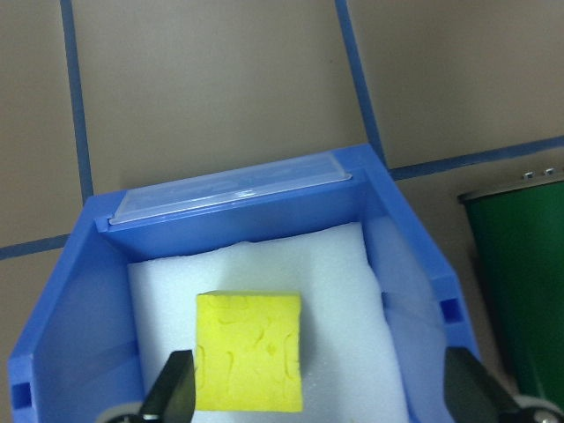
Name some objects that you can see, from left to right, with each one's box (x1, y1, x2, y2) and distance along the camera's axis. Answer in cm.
- blue plastic bin: [9, 145, 478, 423]; 20.7 cm
- white foam sheet: [129, 223, 409, 423]; 26.8 cm
- yellow cube: [196, 291, 303, 412]; 21.6 cm
- green container: [460, 174, 564, 408]; 24.3 cm

